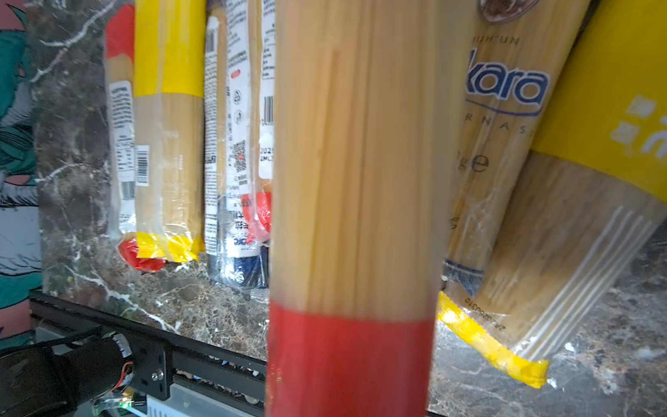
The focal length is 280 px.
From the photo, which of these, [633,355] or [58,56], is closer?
[633,355]

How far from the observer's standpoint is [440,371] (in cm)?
21.6

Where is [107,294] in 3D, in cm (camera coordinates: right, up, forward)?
(-34.1, -12.1, 42.2)

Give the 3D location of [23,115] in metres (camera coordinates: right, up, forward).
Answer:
(-0.582, 0.165, 0.534)

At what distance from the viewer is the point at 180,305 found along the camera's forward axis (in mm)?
350

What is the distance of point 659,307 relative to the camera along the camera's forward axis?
0.521 ft

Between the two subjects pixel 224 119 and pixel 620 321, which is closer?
pixel 620 321

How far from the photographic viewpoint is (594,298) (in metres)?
0.154

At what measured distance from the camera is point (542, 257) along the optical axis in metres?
0.158

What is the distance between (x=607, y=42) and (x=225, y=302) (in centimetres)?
36.9

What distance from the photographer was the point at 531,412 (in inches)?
2.56

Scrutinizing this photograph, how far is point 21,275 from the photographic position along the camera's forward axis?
20.97 inches

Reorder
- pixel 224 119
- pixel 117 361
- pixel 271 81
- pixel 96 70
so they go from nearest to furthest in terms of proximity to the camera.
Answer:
pixel 271 81, pixel 224 119, pixel 117 361, pixel 96 70

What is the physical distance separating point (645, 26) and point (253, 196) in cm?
25.1

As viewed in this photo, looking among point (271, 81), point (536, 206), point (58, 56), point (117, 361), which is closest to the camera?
point (536, 206)

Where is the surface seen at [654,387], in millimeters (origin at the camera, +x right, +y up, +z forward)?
(195, -101, 161)

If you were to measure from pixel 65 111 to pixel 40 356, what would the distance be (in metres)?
0.346

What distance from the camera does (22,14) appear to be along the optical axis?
1.755ft

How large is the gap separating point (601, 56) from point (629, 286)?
0.422 feet

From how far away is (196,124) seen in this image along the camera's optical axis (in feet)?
0.886

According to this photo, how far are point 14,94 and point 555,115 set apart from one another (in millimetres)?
818

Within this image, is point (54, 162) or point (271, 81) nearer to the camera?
point (271, 81)

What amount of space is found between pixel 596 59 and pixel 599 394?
192 millimetres
